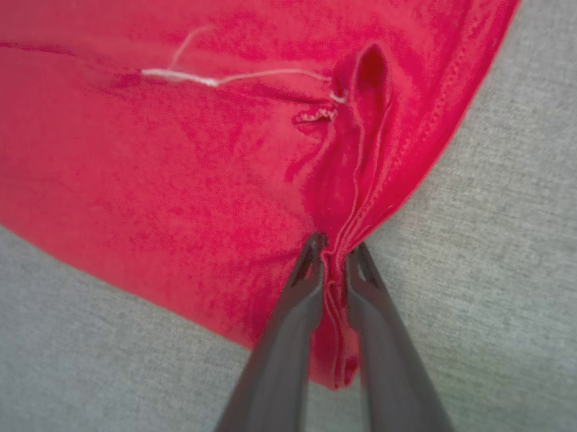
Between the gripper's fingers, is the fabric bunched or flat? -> Bunched
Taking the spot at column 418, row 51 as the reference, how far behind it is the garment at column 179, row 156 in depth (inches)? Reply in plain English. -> From the viewpoint, the garment at column 179, row 156 is farther than the spot at column 418, row 51 by approximately 1 inch.
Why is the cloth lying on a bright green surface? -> The surface is grey, not green.
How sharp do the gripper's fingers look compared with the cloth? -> The fingers look blurry, while the cloth is in clearer focus.
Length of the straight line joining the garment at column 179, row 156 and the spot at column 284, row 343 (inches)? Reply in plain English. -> The spot at column 284, row 343 lies at a distance from the garment at column 179, row 156 of about 3 inches.
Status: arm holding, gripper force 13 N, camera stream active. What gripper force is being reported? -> 13 N
